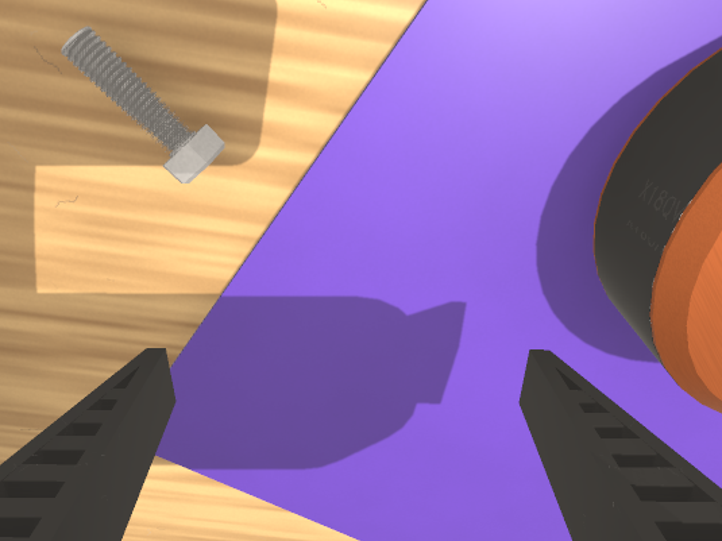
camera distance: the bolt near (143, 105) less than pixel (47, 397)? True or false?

true

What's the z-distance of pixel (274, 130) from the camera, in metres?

0.112 m

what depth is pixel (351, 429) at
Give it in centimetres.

16.0 cm

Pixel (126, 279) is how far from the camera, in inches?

5.2 in

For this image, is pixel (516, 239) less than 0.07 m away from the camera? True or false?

false

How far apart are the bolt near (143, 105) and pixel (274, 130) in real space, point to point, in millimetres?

28 mm

